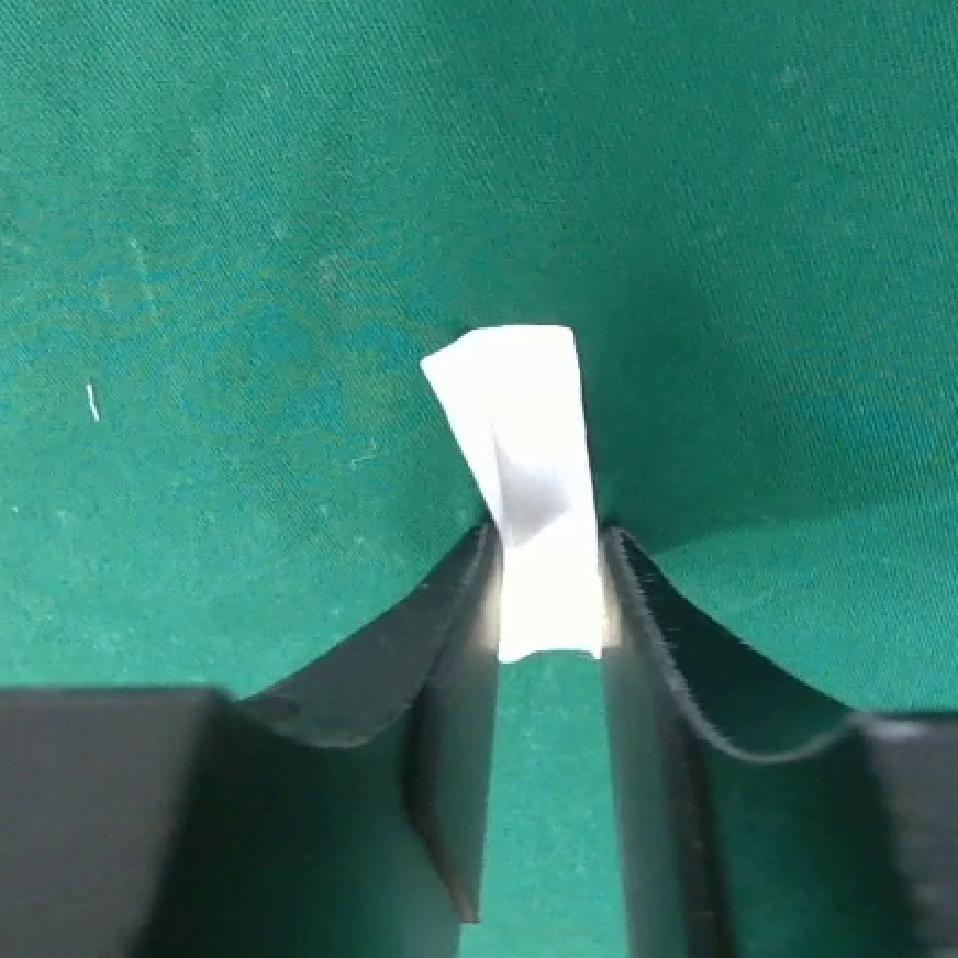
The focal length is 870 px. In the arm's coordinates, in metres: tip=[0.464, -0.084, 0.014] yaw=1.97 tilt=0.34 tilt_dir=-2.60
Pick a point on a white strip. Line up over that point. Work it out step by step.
White strip: at (506, 385)
Spot straight below the gripper: (547, 548)
Gap right in the picture: about -0.006 m
Gap up in the picture: about 0.033 m
Picture right, in the arm's axes = (cos(yaw), sin(yaw)) = (cos(1.97), sin(1.97)) = (-0.389, 0.921)
Picture up, in the arm's axes = (-sin(yaw), cos(yaw)) = (-0.921, -0.389)
Move = gap right * picture right + gap up * picture up = -0.006 * (-0.389, 0.921) + 0.033 * (-0.921, -0.389) = (-0.028, -0.018) m
Goal = tip + move = (0.464, -0.084) + (-0.028, -0.018) = (0.436, -0.102) m
Distance to move = sqrt((-0.028)^2 + (-0.018)^2) = 0.033 m
Lined up to begin with (within 0.02 m)? 0.033 >= 0.02, so no
